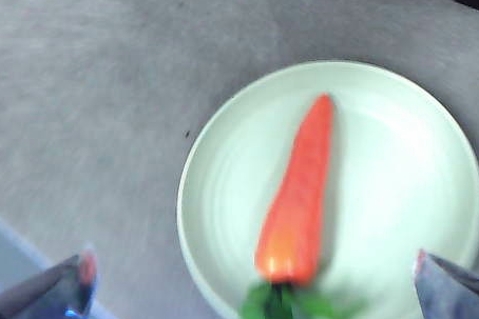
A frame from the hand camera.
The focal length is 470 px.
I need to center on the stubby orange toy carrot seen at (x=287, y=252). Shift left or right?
right
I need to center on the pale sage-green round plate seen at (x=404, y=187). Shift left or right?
right
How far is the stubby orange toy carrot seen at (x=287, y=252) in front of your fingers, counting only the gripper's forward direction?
14.1 centimetres
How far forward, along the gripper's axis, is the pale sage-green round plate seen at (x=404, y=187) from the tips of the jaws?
18.0 centimetres
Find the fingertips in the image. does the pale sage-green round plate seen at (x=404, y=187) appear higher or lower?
higher
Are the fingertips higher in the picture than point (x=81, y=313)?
yes
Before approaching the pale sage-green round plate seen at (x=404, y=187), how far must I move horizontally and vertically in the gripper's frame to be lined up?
10.0 centimetres right, then 5.4 centimetres down
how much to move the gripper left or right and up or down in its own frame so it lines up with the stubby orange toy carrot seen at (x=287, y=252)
1.9 centimetres right, then 8.1 centimetres down
